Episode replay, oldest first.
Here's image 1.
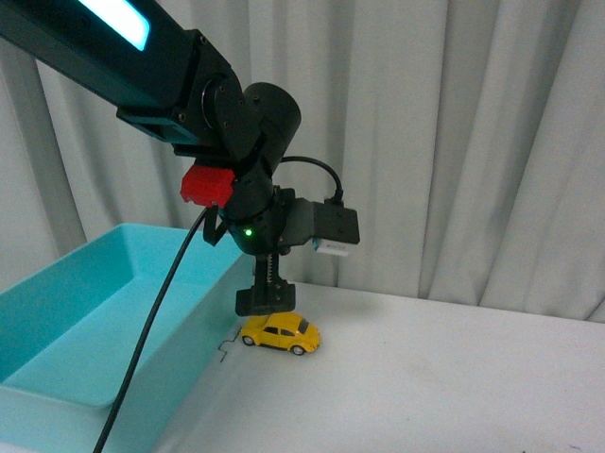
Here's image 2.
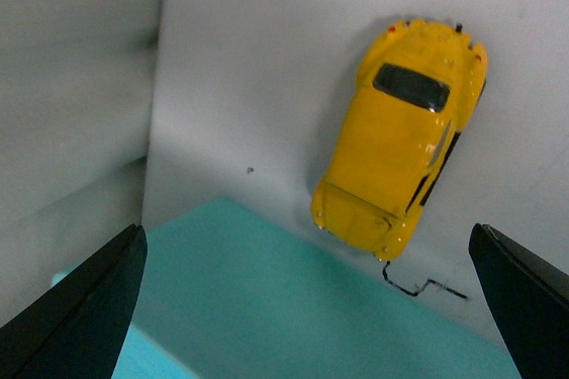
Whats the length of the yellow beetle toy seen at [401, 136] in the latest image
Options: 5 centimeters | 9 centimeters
9 centimeters
